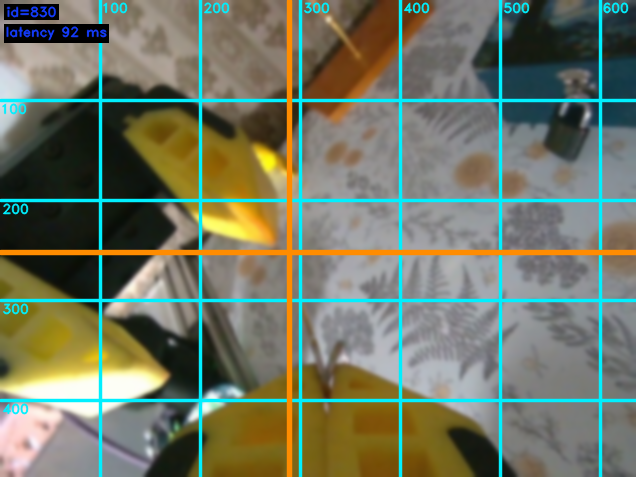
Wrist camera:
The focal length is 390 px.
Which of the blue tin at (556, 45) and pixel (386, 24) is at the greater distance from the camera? pixel (386, 24)
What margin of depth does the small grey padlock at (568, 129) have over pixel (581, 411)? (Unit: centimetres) 6.2
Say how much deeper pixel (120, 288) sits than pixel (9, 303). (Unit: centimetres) 6.8
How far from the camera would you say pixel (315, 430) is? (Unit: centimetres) 6.3
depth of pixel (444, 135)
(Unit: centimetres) 42.6
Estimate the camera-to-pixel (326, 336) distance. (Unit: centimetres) 40.5
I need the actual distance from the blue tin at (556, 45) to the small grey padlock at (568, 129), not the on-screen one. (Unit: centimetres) 6.4
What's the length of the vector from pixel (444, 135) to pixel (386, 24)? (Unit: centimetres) 26.7
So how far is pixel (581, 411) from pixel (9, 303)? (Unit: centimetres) 30.0
